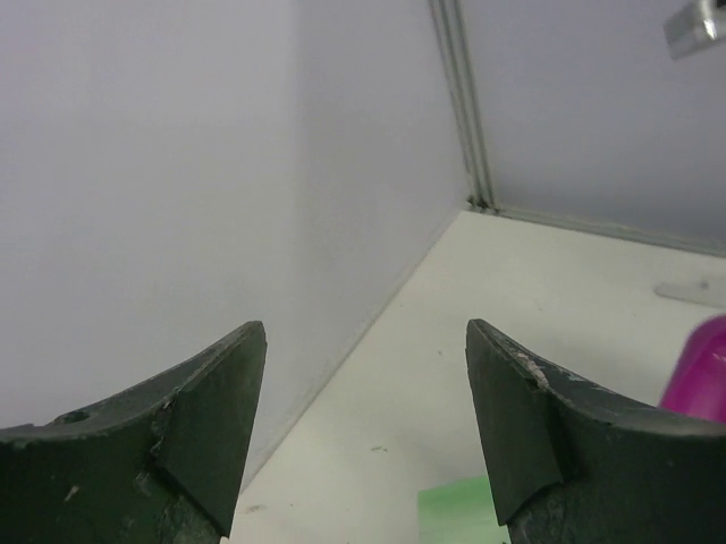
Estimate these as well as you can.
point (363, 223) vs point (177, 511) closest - point (177, 511)
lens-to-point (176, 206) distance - 47 cm
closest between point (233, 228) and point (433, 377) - point (233, 228)
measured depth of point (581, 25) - 60 cm
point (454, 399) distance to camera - 63 cm
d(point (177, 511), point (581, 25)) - 73 cm
